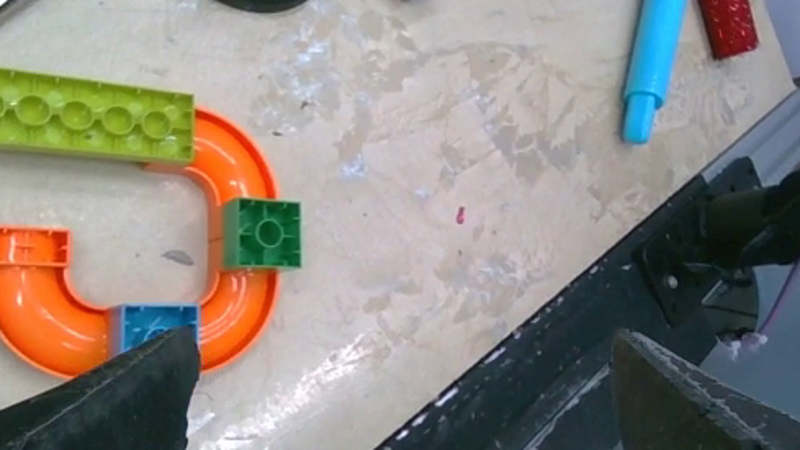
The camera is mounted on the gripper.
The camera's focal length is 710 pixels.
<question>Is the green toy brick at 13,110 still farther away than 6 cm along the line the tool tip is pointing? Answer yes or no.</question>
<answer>yes</answer>
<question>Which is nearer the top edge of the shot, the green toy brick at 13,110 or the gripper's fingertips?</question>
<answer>The green toy brick at 13,110 is nearer the top of the shot than the gripper's fingertips.</answer>
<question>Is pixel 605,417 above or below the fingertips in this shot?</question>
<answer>Pixel 605,417 appears below the fingertips in the shot.</answer>
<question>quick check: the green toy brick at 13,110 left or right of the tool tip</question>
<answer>I'm going with left.</answer>
